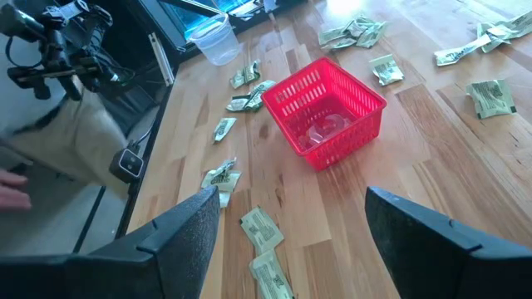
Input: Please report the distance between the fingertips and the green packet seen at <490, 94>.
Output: 12.2 inches.
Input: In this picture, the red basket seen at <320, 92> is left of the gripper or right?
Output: Right.
